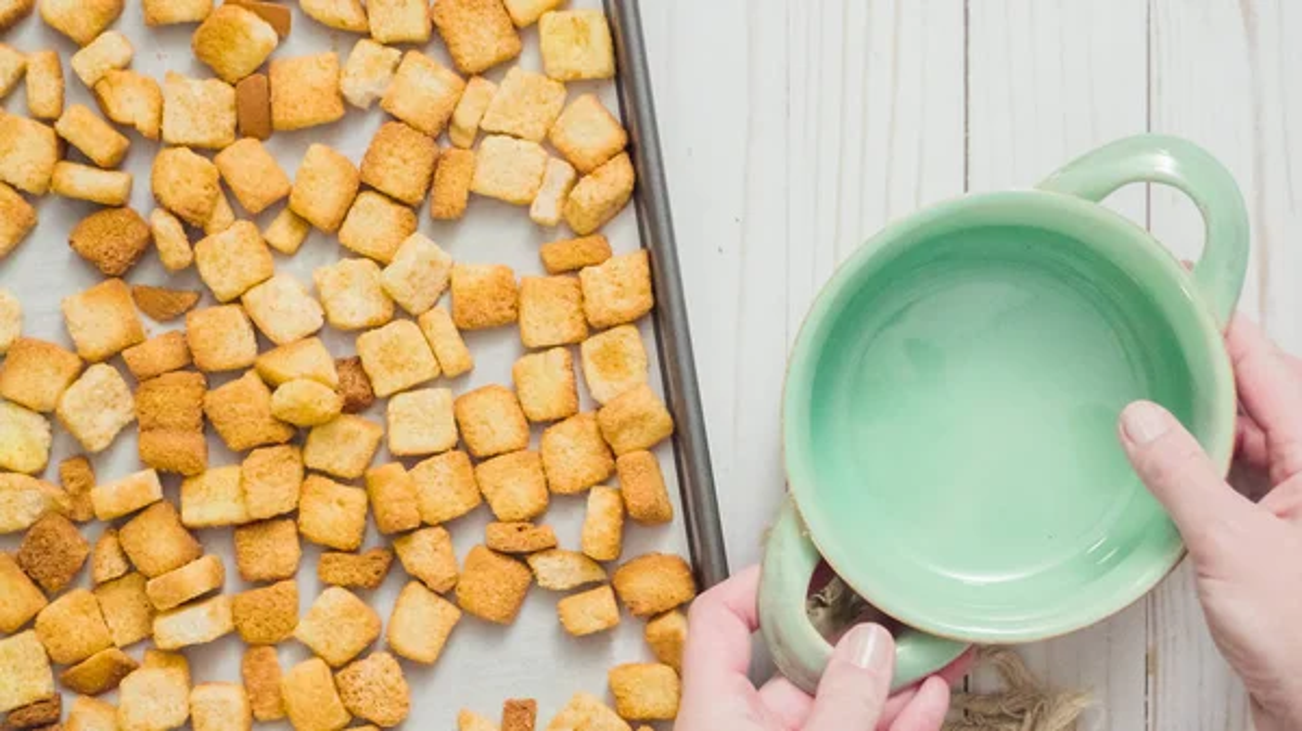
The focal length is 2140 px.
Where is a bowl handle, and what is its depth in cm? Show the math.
Position in the image: (1194, 185)
Edges: (1103, 146), (1246, 261)
Apparent span = sqrt((1246 - 1103)^2 + (261 - 146)^2) = 184 px
True span: about 4.6 cm
Distance from the camera = focal length * true span / apparent span = 2140 * 4.6 / 184 = 53.5 cm
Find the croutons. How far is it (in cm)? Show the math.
Position in the image: (422, 623)
Edges: (413, 660), (426, 588)
Apparent span = sqrt((426 - 413)^2 + (660 - 588)^2) = 73 px
True span: about 2.0 cm
Distance from the camera = focal length * true span / apparent span = 2140 * 2.0 / 73 = 58.6 cm
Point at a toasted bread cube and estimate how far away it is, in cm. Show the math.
Position in the image: (324, 187)
Edges: (320, 228), (328, 148)
Apparent span = sqrt((328 - 320)^2 + (228 - 148)^2) = 80 px
True span: about 2.2 cm
Distance from the camera = focal length * true span / apparent span = 2140 * 2.2 / 80 = 58.9 cm
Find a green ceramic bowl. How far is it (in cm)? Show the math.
Position in the image: (999, 408)
Edges: (795, 677), (1203, 152)
Apparent span = sqrt((1203 - 795)^2 + (677 - 152)^2) = 665 px
True span: about 17.4 cm
Distance from the camera = focal length * true span / apparent span = 2140 * 17.4 / 665 = 56.0 cm
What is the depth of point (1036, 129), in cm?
59.5
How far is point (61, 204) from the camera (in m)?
0.590
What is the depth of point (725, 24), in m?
0.597
